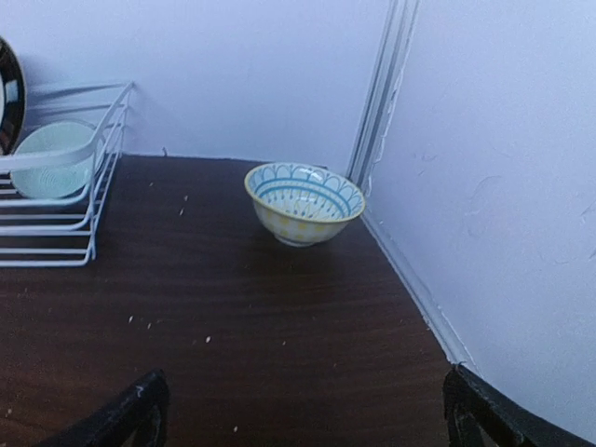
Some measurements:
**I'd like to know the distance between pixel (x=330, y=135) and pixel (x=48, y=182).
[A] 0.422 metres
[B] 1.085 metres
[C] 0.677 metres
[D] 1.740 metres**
A

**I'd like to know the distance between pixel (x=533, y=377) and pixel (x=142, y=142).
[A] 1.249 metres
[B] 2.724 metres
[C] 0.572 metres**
C

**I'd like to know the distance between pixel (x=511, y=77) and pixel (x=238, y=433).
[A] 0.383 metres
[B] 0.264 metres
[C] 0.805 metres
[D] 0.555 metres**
A

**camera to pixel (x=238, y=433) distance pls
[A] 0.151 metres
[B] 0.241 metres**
A

